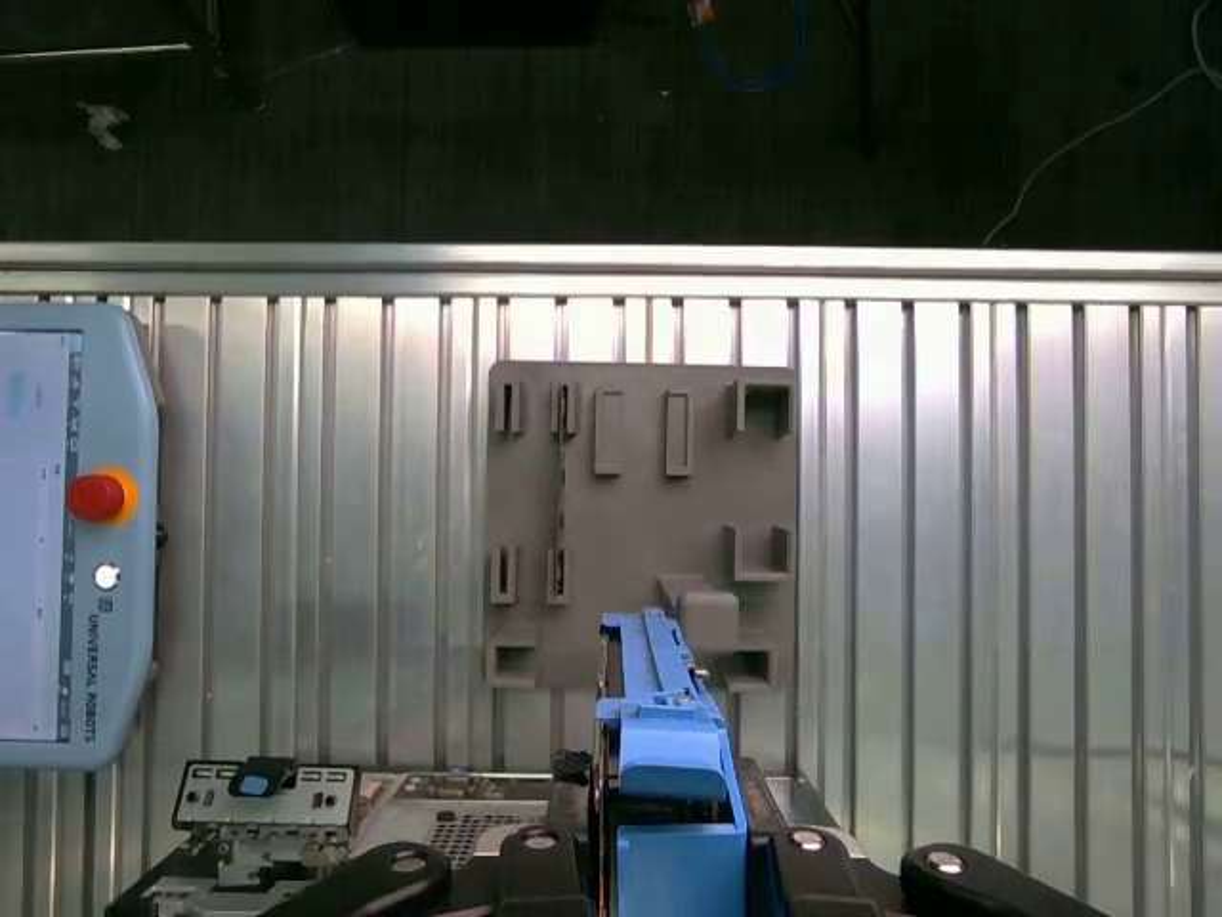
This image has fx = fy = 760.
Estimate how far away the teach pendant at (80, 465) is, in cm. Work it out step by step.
Actual size ≈ 29.3 cm
Endpoints: (80, 302), (80, 768)
Size in pixels = 768 - 302 = 466 px
Distance = focal length × actual size / size in pixels = 760 × 29.3 / 466 = 47.8 cm
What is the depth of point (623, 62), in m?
1.355
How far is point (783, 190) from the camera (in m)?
1.353
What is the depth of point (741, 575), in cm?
46.7
